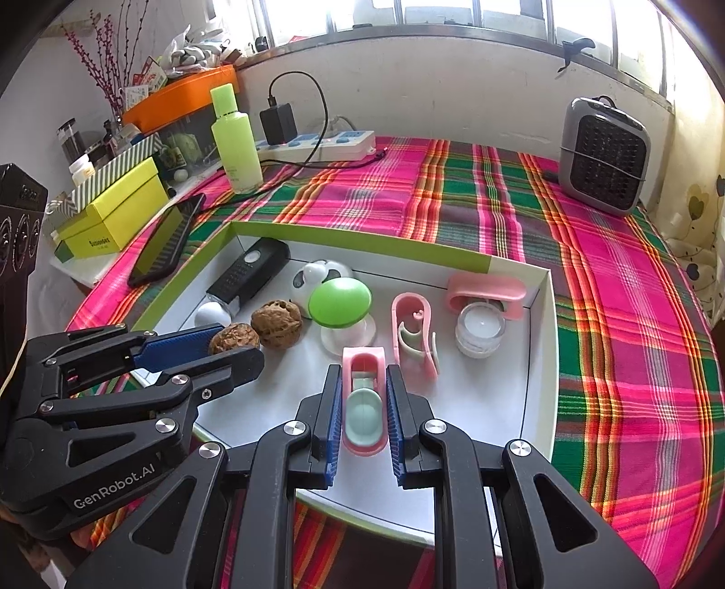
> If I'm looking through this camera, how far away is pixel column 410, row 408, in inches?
It's about 3.5 in away.
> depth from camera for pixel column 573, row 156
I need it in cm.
21.1 cm, roughly.
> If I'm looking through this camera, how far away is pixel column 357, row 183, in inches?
Close to 11.8 in.
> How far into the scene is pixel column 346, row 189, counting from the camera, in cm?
Approximately 28.0 cm.
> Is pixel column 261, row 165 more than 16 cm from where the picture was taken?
yes
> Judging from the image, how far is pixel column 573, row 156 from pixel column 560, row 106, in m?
About 0.243 m.
